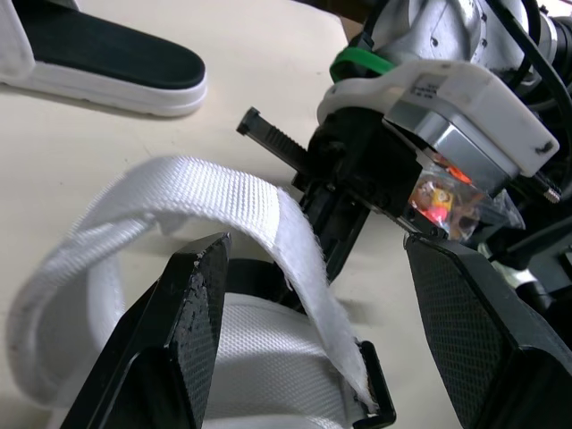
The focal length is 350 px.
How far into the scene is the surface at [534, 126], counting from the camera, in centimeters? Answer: I'd estimate 10.7 cm.
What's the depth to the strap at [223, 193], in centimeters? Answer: About 9.7 cm from the camera.
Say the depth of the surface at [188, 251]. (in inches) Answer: Close to 3.3 in.
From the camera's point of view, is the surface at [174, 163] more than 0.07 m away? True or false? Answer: true
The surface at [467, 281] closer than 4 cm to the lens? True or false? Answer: false
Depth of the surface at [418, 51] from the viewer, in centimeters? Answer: About 17.3 cm from the camera.
